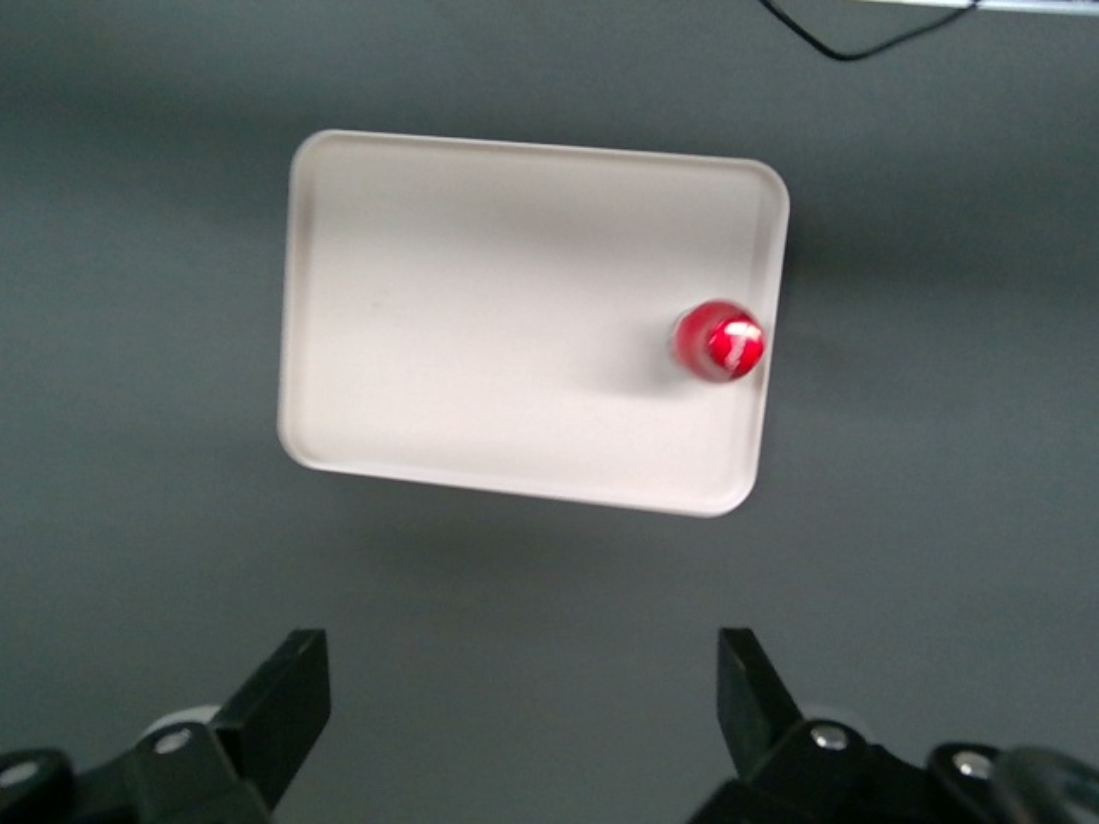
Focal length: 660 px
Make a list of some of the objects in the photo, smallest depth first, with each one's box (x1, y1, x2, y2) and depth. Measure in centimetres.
1. red bottle: [671, 300, 766, 383]; 39.2 cm
2. white tray: [278, 130, 788, 515]; 50.6 cm

